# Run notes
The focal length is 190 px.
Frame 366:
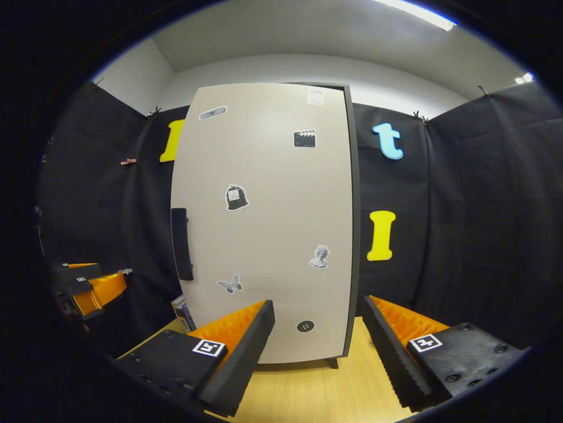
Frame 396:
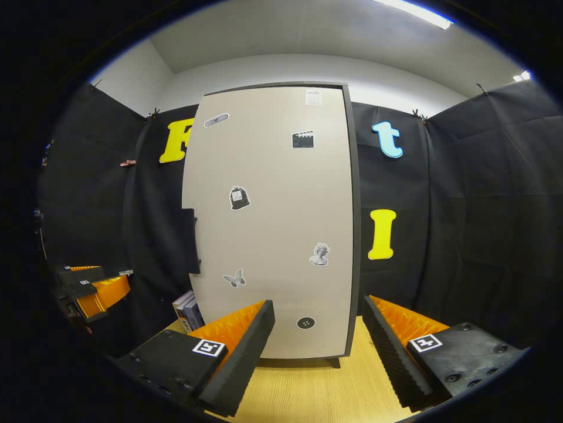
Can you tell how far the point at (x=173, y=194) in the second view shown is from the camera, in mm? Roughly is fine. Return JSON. {"value_mm": 966}
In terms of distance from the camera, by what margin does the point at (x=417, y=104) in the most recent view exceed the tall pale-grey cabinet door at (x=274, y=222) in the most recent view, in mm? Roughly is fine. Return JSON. {"value_mm": 605}
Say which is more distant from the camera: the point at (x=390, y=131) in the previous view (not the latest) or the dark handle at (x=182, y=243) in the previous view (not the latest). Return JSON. {"value": "point at (x=390, y=131) in the previous view (not the latest)"}
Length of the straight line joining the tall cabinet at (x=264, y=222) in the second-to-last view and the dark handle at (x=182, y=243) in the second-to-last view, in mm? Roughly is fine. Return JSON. {"value_mm": 176}
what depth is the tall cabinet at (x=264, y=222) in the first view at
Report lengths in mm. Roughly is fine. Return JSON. {"value_mm": 359}
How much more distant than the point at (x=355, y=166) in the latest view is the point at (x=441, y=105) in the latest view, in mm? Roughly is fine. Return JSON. {"value_mm": 597}
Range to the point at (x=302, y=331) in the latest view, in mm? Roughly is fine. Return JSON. {"value_mm": 367}
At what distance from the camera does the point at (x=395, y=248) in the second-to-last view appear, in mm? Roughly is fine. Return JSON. {"value_mm": 951}
